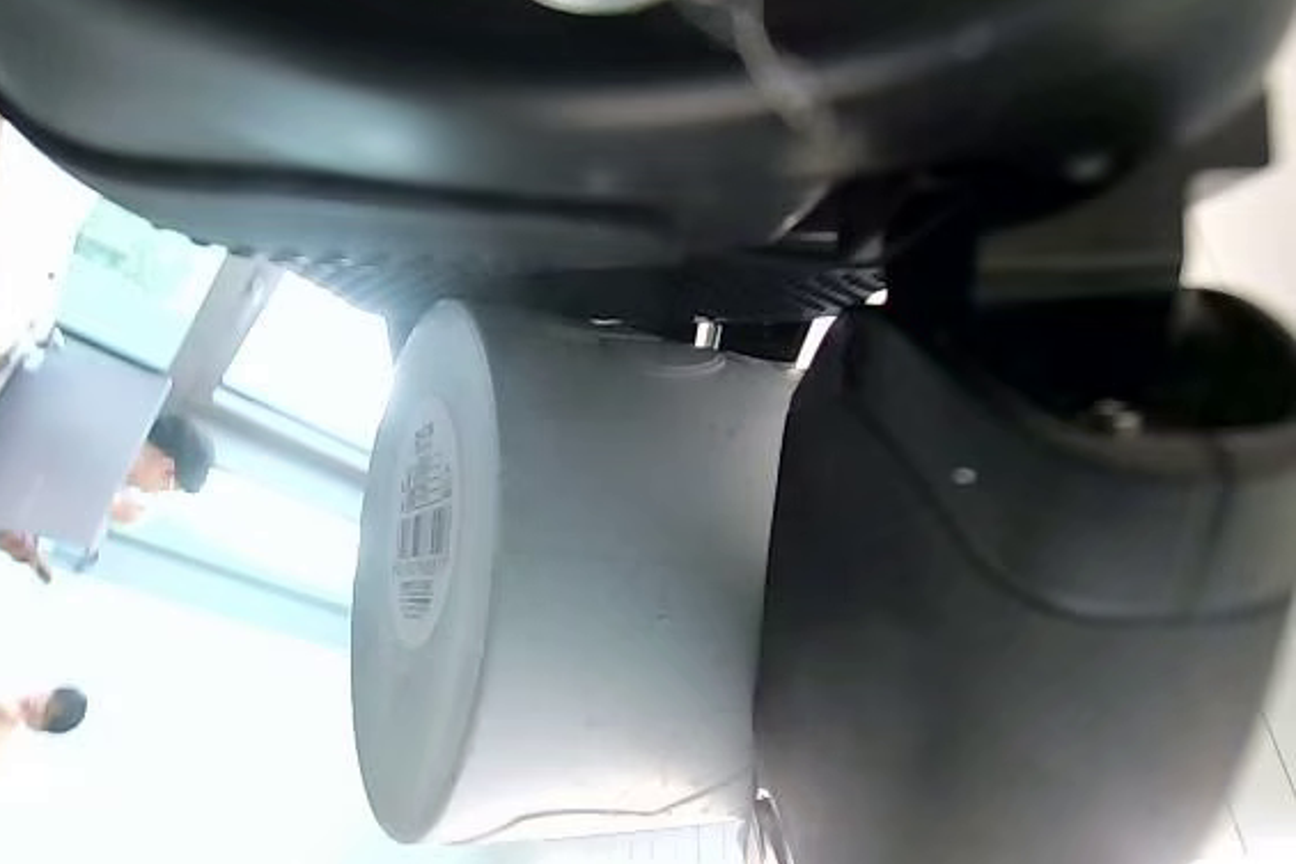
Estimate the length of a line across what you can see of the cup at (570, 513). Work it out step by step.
Physical size ≈ 5.5 cm
Opposite edges: (531, 833), (593, 330)
Apparent size = √((593 - 531)² + (833 - 330)²) = 507 px
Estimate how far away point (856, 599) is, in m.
0.061
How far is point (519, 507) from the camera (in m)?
0.066
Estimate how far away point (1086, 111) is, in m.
0.044
